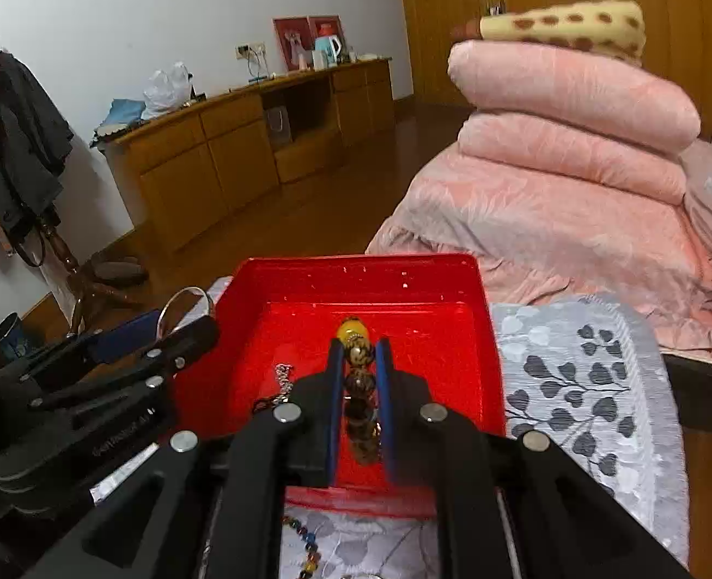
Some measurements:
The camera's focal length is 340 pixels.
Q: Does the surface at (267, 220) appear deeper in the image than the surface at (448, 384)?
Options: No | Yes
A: Yes
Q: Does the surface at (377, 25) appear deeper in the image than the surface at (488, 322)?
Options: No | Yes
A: Yes
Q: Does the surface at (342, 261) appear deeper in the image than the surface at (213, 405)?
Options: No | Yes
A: Yes
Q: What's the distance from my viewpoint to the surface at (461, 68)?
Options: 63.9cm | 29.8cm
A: 63.9cm
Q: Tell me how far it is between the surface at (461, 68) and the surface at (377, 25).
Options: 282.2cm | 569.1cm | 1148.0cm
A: 282.2cm
